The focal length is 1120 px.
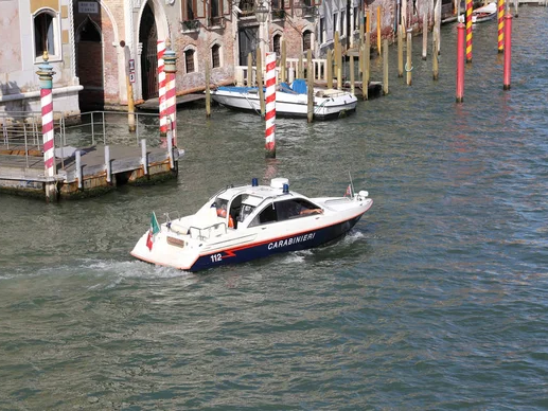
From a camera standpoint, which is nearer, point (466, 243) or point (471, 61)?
point (466, 243)

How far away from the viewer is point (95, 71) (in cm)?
4467

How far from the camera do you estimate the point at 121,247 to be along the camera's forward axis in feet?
85.3

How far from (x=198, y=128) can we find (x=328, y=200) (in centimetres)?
1519

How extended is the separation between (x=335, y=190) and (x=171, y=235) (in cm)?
864

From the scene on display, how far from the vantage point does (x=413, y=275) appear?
2418 cm

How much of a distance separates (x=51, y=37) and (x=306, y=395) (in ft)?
81.1

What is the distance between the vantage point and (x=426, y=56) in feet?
195

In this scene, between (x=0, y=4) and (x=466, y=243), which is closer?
(x=466, y=243)

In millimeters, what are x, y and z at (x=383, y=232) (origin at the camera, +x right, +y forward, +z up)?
(2645, 27267, -655)

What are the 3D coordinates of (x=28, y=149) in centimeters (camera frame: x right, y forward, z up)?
(-689, 3142, 156)

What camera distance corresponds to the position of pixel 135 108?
43.3 metres

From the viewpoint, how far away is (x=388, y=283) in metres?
23.7

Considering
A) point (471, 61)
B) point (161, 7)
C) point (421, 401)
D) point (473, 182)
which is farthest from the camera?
point (471, 61)

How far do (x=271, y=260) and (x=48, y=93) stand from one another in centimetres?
825

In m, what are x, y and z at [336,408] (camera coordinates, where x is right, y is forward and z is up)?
(1.01, 18.22, -3.29)

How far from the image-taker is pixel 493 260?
25247 millimetres

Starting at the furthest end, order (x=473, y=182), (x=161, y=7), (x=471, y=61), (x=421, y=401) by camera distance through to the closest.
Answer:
1. (x=471, y=61)
2. (x=161, y=7)
3. (x=473, y=182)
4. (x=421, y=401)

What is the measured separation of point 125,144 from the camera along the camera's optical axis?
3794 centimetres

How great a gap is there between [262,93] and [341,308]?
73.3ft

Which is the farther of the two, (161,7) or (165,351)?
(161,7)

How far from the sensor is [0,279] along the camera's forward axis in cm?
2337

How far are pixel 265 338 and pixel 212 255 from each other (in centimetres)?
360
